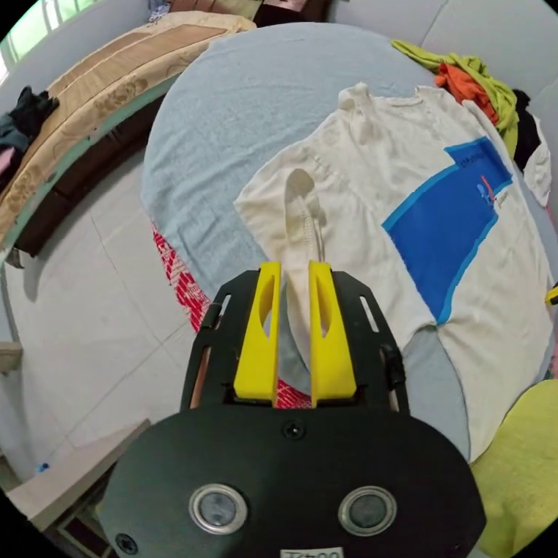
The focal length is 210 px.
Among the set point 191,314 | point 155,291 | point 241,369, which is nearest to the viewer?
point 241,369

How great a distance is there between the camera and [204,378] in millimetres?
66

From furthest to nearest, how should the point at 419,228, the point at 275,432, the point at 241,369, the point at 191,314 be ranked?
1. the point at 419,228
2. the point at 191,314
3. the point at 241,369
4. the point at 275,432

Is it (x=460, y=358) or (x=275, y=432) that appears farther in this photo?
(x=460, y=358)

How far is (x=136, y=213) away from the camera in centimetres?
104.9

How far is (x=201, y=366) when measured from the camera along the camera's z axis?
0.234 feet

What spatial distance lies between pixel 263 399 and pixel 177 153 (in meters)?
0.29

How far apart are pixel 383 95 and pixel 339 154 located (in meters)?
0.25

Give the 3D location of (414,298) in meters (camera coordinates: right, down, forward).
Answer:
(0.155, 0.024, 0.206)

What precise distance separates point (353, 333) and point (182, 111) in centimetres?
36.9

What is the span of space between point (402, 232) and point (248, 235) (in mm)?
188

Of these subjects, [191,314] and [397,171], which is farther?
[397,171]

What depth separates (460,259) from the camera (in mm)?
231

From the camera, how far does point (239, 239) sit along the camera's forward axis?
0.21 metres

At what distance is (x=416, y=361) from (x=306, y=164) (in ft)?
0.90

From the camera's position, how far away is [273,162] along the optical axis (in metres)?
0.22

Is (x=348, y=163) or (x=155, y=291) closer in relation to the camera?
(x=348, y=163)

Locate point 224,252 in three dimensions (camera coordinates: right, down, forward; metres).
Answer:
(-0.055, -0.026, 0.206)

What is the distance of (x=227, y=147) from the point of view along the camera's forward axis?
228mm

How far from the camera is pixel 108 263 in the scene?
3.236 ft

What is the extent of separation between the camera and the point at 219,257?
0.20 meters

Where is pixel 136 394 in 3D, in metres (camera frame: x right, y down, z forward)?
(-0.799, 0.644, 0.892)

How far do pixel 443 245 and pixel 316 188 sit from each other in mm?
197
